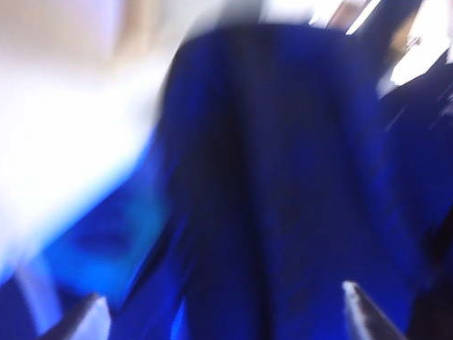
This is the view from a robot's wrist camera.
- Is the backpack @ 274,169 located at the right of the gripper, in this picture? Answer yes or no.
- Yes
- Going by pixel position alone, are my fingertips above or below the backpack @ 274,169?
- Below
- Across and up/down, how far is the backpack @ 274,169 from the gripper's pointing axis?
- Right 0.6 inches, down 5.9 inches
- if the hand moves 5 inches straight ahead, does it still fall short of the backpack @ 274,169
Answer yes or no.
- Yes
